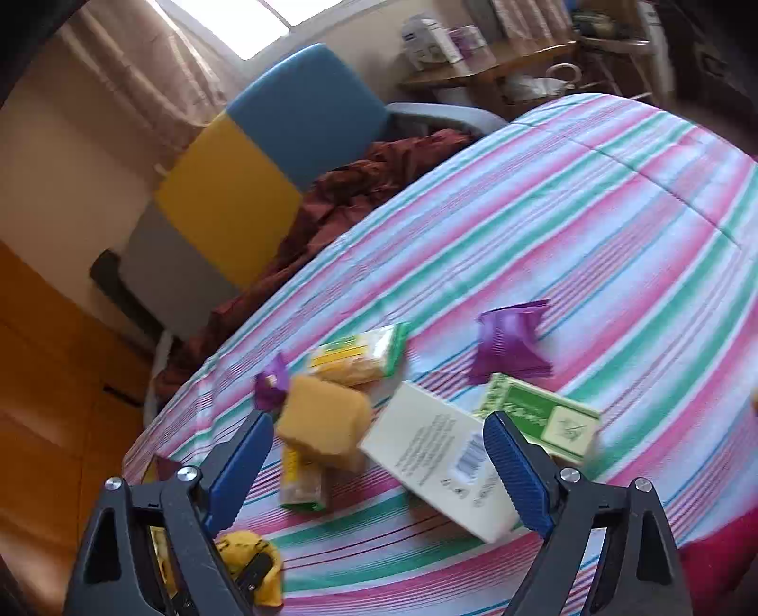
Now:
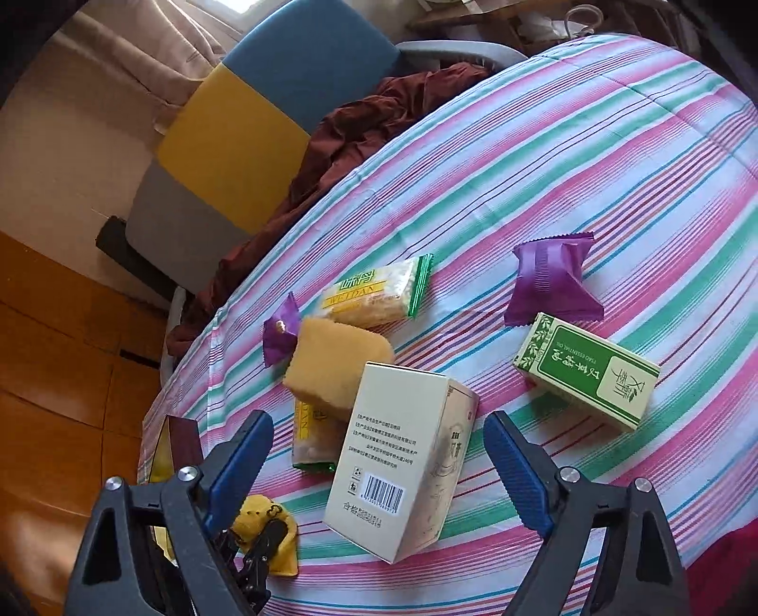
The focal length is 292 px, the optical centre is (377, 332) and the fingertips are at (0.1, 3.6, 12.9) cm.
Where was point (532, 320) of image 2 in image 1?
[489, 379]
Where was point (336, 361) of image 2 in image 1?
[322, 414]
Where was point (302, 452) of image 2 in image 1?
[290, 493]
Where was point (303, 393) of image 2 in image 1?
[293, 440]
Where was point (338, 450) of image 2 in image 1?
[322, 492]
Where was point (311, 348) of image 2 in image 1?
[301, 402]
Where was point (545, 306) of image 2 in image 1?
[502, 367]
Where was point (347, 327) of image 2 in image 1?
[332, 385]
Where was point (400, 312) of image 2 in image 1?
[378, 373]
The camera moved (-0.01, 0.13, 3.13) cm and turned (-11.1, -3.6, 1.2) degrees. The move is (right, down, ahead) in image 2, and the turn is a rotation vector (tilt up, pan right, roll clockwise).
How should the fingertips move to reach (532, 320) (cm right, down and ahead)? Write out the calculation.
Same point in image 1: (489, 379)
Lens distortion: too large to triangulate
Depth by eye ≈ 14.2 cm
Right of the camera ≈ 8.4 cm
Down from the camera ≈ -0.7 cm
Offset = (right, down, depth) − fingertips = (8.4, -0.7, 14.2) − (0.1, 3.6, 12.9) = (8.3, -4.3, 1.3) cm
Between the fingers? no
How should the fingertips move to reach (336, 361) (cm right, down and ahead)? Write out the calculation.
Same point in image 1: (322, 414)
Lens distortion: small
Without the rotation = (322, 414) rotated by (11.1, 3.6, -1.2) degrees = (343, 356)
Shift in x = 343 − 336 = 7 px, too small to triangulate
Depth by eye ≈ 18.4 cm
Right of the camera = (x − centre x) × depth ÷ focal length = (336 − 377) × 18.4 ÷ 292 = -2.6 cm
Down from the camera = (y − centre y) × depth ÷ focal length = (361 − 332) × 18.4 ÷ 292 = 1.8 cm
Offset = (right, down, depth) − fingertips = (-2.6, 1.8, 18.4) − (0.1, 3.6, 12.9) = (-2.7, -1.8, 5.5) cm
Between the fingers? no
